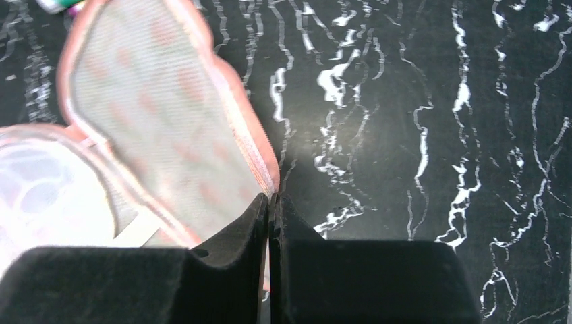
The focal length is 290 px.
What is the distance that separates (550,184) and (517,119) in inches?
2.77

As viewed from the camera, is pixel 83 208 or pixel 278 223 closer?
pixel 278 223

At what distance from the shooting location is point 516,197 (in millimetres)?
279

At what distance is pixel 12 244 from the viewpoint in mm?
289

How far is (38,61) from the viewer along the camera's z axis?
29.0 centimetres

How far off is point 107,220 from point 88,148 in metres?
0.071

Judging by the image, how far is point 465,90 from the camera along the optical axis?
27.8 cm

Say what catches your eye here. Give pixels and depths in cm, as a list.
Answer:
- open laundry bag (156, 114): 28.0 cm

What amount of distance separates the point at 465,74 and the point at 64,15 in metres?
0.397

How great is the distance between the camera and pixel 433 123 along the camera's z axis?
280mm

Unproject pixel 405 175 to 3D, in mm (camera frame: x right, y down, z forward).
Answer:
(115, 10, 282)

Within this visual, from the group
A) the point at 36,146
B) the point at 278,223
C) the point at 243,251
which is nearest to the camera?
the point at 243,251

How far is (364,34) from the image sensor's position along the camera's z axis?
279mm

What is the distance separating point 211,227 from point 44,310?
26.1 centimetres

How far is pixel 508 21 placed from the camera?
0.274 m

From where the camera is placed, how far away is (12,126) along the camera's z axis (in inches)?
10.92

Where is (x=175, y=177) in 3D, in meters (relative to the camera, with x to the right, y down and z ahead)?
(-0.107, 0.012, 0.281)

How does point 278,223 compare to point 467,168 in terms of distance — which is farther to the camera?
point 467,168
